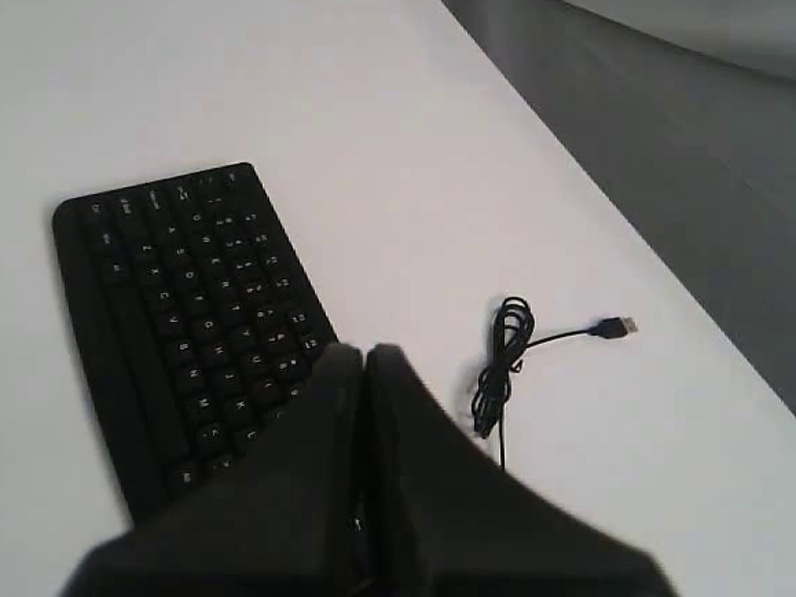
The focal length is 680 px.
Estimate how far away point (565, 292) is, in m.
0.520
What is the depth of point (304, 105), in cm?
57.1
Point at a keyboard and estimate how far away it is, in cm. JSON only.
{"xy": [201, 328], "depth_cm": 41.7}
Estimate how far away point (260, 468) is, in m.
0.074
